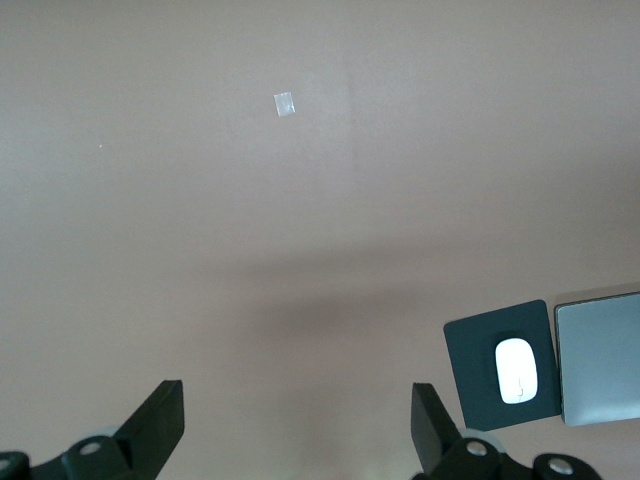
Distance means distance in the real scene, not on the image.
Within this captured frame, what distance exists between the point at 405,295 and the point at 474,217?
0.514ft

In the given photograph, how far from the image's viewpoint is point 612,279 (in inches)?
23.19

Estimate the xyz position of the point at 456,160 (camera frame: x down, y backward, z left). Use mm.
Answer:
(-122, -561, -194)

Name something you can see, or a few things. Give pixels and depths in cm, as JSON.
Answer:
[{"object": "white mouse", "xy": [517, 371], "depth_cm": 60.5}, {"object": "shut silver laptop", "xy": [600, 356], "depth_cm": 60.7}]

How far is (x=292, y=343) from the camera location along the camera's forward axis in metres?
0.62

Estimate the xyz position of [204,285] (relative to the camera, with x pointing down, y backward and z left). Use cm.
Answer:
(6.5, -60.8, 18.6)

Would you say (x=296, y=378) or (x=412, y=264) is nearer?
(x=412, y=264)

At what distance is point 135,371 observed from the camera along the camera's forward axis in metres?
0.64

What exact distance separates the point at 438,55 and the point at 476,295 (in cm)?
35.6

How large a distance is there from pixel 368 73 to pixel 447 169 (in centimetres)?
17.7

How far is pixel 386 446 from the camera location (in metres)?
0.66

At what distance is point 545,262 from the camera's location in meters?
0.59

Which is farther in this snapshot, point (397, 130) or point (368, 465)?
point (368, 465)

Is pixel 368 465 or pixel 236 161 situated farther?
pixel 368 465

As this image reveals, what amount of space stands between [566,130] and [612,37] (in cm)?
12.9

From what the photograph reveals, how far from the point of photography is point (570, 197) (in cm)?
56.7

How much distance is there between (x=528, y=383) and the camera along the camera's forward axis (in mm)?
607

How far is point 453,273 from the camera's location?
595mm
